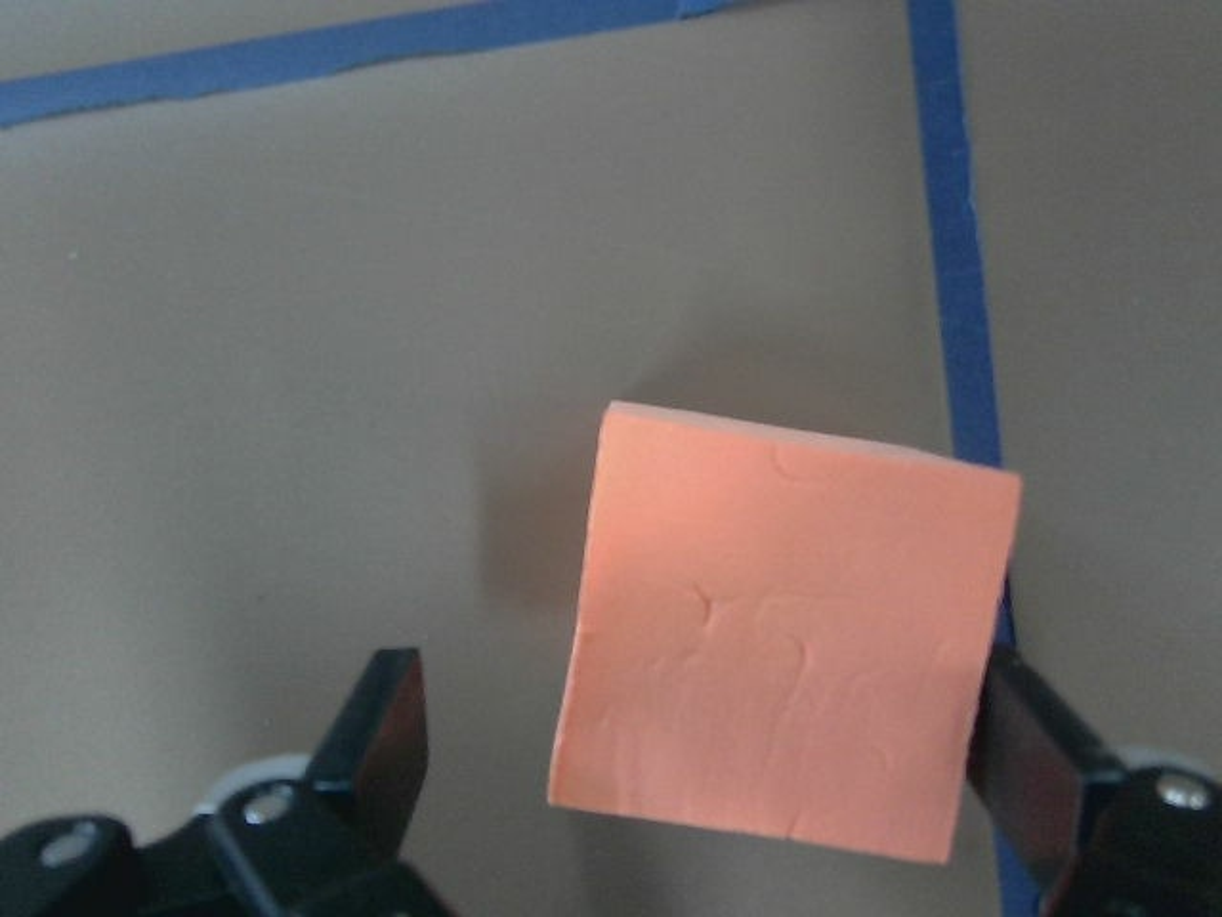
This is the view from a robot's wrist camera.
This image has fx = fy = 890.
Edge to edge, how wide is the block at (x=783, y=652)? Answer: approximately 6.1 cm
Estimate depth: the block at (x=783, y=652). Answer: approximately 13.1 cm
